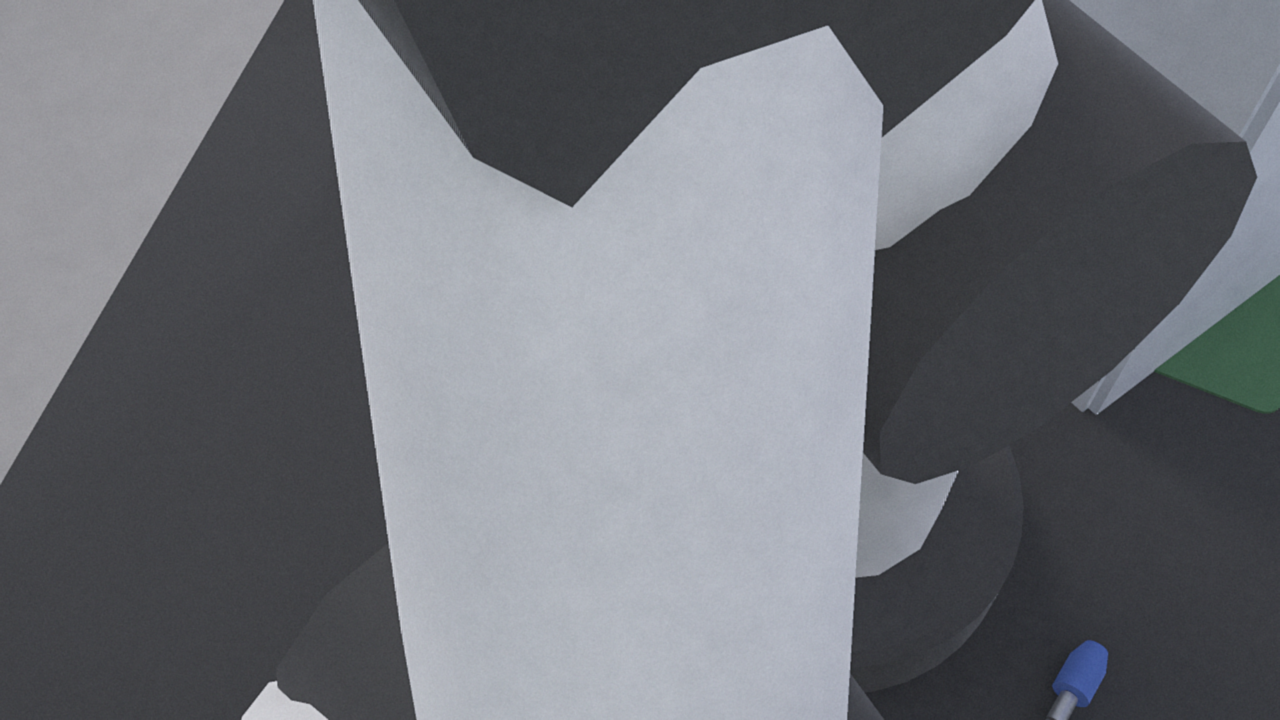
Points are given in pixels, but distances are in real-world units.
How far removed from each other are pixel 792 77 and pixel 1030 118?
10.8 centimetres

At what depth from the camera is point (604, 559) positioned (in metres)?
0.17

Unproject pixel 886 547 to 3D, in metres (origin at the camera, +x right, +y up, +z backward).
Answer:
(0.081, -0.062, -0.393)

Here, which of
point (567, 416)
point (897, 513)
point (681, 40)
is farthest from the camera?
point (897, 513)

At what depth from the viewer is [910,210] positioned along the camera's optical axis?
236 mm

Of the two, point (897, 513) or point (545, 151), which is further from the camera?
point (897, 513)

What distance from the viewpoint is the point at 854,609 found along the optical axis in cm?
40.4

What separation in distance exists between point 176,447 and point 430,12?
1.345 ft

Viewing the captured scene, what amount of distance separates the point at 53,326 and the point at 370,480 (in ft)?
3.44

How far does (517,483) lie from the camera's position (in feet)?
0.54

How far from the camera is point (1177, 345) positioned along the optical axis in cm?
49.5

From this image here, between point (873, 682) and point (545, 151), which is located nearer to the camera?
point (545, 151)

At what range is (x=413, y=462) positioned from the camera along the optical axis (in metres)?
0.18

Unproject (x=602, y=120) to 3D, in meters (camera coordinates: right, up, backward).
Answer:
(-0.004, 0.027, -0.137)

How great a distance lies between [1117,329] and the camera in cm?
29.7

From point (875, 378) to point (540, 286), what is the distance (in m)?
0.12

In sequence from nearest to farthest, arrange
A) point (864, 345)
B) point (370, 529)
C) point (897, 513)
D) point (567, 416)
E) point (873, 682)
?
point (567, 416), point (864, 345), point (897, 513), point (873, 682), point (370, 529)

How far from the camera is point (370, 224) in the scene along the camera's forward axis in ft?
0.54

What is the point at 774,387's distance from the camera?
164 mm

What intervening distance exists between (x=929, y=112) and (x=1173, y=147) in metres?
0.06

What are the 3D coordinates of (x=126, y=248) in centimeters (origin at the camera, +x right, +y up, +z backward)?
(-61.0, 13.2, -142.1)
